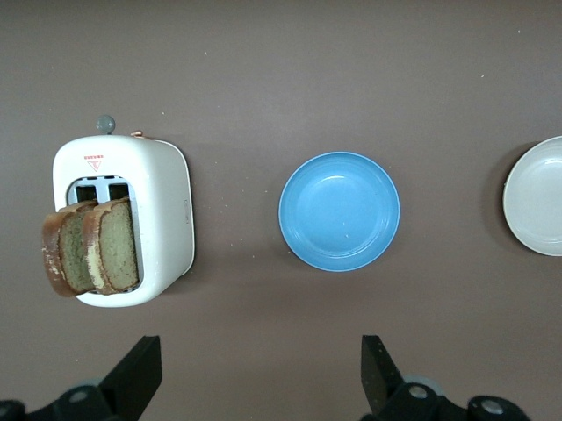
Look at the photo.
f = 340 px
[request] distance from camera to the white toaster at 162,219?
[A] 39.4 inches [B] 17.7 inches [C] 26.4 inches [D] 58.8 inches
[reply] B
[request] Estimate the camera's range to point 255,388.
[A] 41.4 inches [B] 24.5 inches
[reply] B
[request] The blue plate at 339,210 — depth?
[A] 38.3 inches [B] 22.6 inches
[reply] B
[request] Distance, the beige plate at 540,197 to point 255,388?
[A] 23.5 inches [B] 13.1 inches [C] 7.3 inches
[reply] A
